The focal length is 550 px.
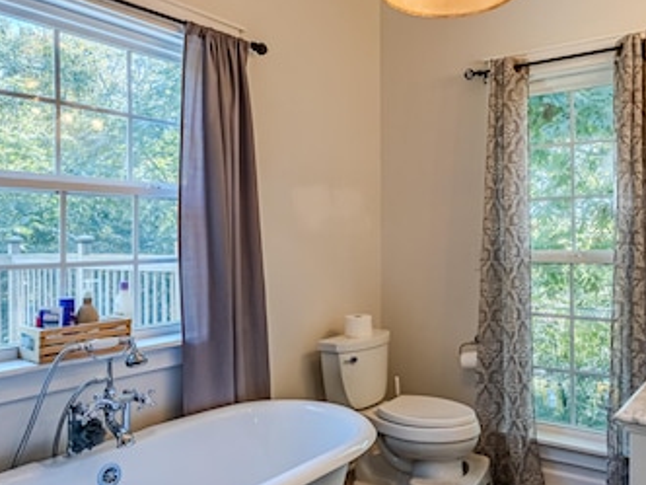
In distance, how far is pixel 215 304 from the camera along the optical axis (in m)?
2.30

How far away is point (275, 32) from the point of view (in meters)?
2.73

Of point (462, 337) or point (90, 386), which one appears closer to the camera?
point (90, 386)

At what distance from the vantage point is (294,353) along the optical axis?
2821mm

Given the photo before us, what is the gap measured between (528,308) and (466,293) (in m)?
0.42

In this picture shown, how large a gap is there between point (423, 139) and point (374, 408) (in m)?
1.52

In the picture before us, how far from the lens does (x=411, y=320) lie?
10.4 ft

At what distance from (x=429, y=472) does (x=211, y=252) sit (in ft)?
4.56

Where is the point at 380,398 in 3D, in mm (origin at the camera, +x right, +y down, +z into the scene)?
(321, 835, 2905)

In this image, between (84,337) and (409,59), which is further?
(409,59)

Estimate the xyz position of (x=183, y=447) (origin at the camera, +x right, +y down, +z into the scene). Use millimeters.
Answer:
(-499, 759, 2105)

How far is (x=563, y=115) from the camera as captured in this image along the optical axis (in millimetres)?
2673

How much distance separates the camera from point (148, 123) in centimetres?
238

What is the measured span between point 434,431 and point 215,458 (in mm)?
922

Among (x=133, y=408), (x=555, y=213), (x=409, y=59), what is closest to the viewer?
(x=133, y=408)

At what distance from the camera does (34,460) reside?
75.9 inches

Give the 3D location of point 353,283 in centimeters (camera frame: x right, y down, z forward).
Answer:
(19, 24, 314)

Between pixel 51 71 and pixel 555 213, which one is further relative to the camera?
pixel 555 213

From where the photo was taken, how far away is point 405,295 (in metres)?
3.22

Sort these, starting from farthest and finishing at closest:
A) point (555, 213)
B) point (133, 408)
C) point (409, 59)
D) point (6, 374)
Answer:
point (409, 59) → point (555, 213) → point (133, 408) → point (6, 374)

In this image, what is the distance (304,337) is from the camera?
2.86 m

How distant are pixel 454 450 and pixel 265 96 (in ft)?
6.08

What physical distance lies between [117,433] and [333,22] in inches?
90.1
